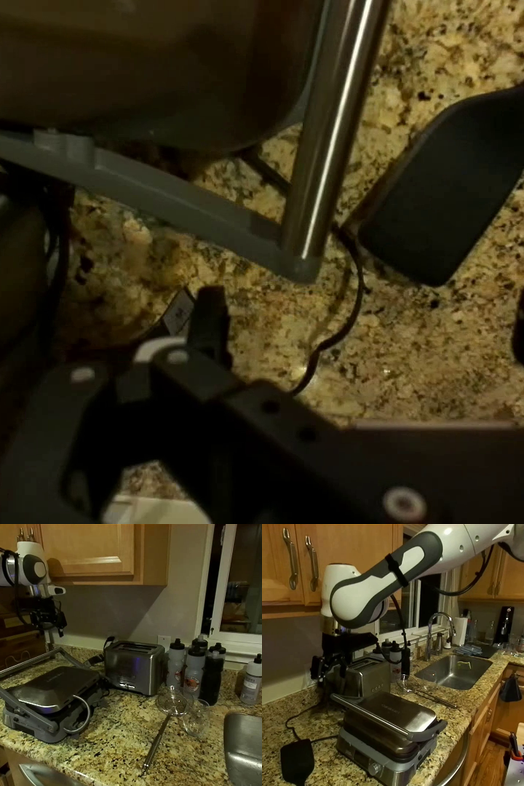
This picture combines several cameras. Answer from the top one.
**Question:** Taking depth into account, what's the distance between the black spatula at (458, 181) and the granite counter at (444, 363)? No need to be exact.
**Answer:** 0.20 m

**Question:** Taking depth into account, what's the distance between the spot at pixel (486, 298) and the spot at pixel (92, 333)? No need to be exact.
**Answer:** 0.36 m

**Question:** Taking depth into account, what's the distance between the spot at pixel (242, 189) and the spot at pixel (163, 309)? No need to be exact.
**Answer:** 0.14 m

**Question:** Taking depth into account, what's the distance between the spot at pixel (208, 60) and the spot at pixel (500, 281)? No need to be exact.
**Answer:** 0.35 m

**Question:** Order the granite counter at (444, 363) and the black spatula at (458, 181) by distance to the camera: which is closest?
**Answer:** the black spatula

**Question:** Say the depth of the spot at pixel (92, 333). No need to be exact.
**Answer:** 0.49 m

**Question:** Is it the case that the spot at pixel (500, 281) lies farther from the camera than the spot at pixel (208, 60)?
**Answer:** yes

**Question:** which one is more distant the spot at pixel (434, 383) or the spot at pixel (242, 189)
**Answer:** the spot at pixel (434, 383)

